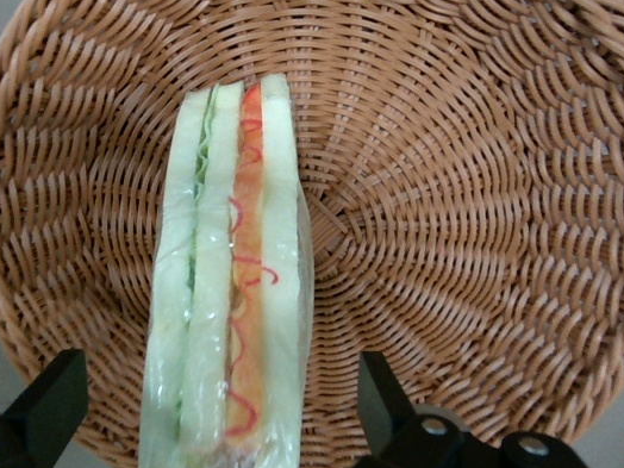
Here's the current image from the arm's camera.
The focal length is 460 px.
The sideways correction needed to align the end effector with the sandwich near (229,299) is 0.2 cm right.
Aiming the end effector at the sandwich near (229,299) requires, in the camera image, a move up.
